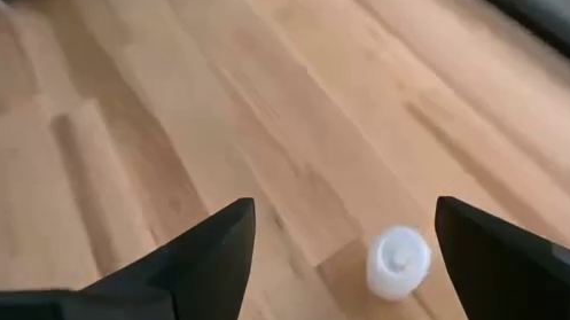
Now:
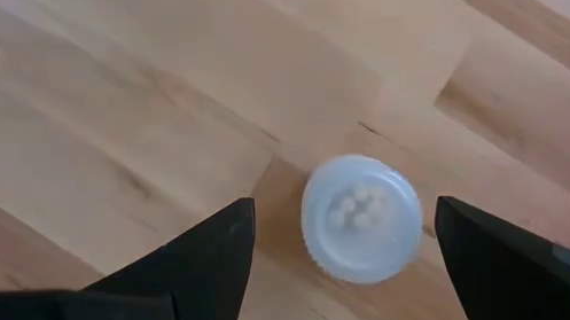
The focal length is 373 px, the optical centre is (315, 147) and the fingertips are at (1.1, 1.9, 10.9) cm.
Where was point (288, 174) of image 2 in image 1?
[362, 250]
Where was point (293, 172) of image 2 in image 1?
[363, 248]
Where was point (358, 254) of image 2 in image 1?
[397, 265]
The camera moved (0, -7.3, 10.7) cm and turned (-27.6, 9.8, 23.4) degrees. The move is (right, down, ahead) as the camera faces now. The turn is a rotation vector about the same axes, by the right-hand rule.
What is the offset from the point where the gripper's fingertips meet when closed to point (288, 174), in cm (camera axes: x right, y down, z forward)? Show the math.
Match in image 1: (362, 250)
Lens distortion: small
Without the rotation = (362, 250) rotated by (27.6, -9.8, -23.4) degrees = (298, 57)
Parallax in y = 57 − 174 = -117 px
Pixels from centre = 57 − 147 = -90 px
Depth = (focal length × move down − pixels from centre × move ahead) / parallax = (373 × (-7.3) − (-90) × 10.7) / (-117) = (-2722.9 − (-963)) / (-117) = -1759.9 / (-117) = 15.0 cm
Right of the camera = (x − centre x) × depth / focal length = (288 − 315) × 15.0 / 373 = -1.1 cm
Down from the camera = (y − centre y) × depth / focal length = (174 − 147) × 15.0 / 373 = 1.1 cm
Offset = (right, down, depth) − fingertips = (-1.1, 1.1, 15.0) − (1.1, 1.9, 10.9) = (-2.2, -0.8, 4.1) cm
Would the fingertips close on that exact spot? no
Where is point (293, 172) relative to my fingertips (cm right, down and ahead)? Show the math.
Match in image 1: (363, 248)
Lens distortion: small
Without the rotation = (363, 248) rotated by (27.6, -9.8, -23.4) degrees = (298, 55)
Parallax in y = 55 − 172 = -117 px
Pixels from centre = 55 − 147 = -92 px
Depth = (focal length × move down − pixels from centre × move ahead) / parallax = (373 × (-7.3) − (-92) × 10.7) / (-117) = (-2722.9 − (-984.4)) / (-117) = -1738.5 / (-117) = 14.9 cm
Right of the camera = (x − centre x) × depth / focal length = (293 − 315) × 14.9 / 373 = -0.9 cm
Down from the camera = (y − centre y) × depth / focal length = (172 − 147) × 14.9 / 373 = 1.0 cm
Offset = (right, down, depth) − fingertips = (-0.9, 1.0, 14.9) − (1.1, 1.9, 10.9) = (-2.0, -0.9, 4.0) cm
Would the fingertips close on that exact spot? no
